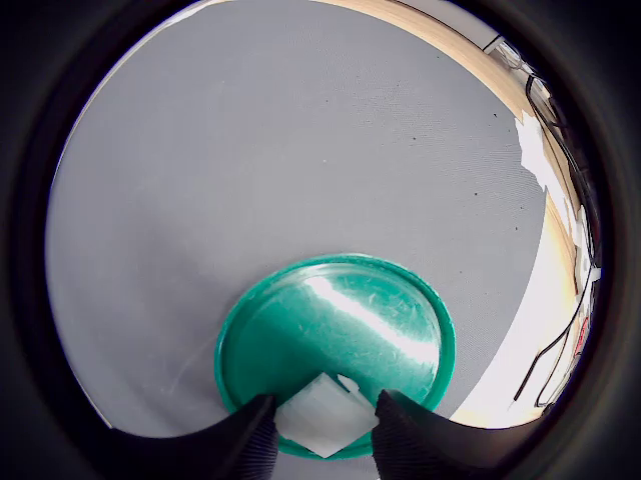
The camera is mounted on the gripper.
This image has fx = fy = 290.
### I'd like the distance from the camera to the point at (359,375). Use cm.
Depth: 8.7 cm.

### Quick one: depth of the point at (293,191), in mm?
92 mm, roughly.

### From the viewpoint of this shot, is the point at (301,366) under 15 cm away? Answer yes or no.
yes

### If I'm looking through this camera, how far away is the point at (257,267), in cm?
It's 8.9 cm away.

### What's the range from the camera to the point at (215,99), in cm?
Around 9.2 cm.

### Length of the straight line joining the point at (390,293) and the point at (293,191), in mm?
approx 46 mm

